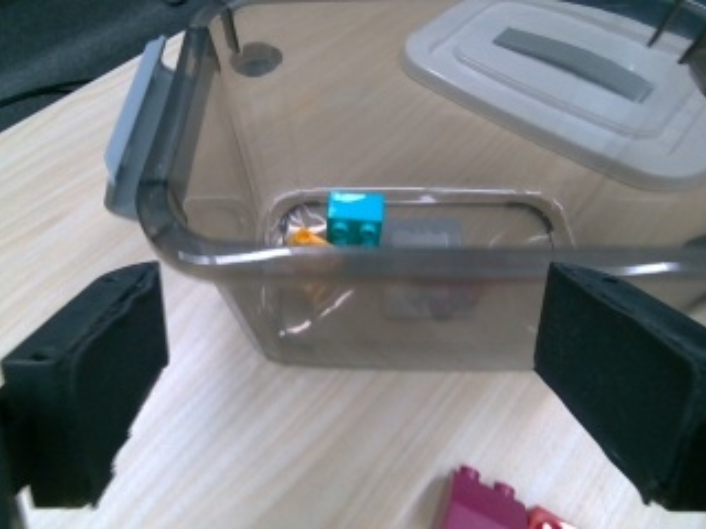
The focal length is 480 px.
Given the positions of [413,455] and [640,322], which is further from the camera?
[413,455]

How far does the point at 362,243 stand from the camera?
285 mm

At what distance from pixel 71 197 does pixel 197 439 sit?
0.655ft

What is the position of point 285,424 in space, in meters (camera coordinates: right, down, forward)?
(-0.035, 0.081, 0.242)

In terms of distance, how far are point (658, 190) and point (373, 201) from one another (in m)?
0.202

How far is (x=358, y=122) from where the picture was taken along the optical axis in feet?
1.023

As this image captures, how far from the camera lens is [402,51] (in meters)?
0.291

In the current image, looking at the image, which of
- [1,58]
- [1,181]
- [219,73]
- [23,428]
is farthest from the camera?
[1,58]

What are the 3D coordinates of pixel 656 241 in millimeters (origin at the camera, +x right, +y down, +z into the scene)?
(188, -14, 315)

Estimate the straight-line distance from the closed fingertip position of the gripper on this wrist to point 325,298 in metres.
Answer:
0.072

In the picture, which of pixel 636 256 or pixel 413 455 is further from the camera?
pixel 413 455

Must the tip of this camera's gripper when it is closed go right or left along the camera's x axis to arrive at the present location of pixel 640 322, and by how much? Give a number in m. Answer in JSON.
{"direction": "right", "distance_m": 0.044}

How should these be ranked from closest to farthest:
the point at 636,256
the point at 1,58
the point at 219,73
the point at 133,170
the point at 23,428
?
the point at 23,428
the point at 636,256
the point at 133,170
the point at 219,73
the point at 1,58

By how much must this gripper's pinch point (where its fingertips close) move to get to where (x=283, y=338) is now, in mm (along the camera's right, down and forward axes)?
(-32, 27, 108)

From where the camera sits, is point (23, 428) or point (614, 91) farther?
point (614, 91)

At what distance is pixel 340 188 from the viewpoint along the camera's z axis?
328 millimetres

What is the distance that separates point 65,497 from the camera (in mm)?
65

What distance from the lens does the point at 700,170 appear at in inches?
13.32

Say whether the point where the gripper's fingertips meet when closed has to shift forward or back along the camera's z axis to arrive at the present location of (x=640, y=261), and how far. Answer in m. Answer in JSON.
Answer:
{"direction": "forward", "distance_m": 0.033}

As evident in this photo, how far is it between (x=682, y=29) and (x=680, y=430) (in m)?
0.231

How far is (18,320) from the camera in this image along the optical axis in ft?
0.873

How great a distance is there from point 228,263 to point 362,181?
207 mm

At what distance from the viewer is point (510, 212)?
0.323 m

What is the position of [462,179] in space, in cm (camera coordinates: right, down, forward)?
(7.4, -5.8, 33.6)

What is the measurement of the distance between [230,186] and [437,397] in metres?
0.154

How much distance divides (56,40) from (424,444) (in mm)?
1812

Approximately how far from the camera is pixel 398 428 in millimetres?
244
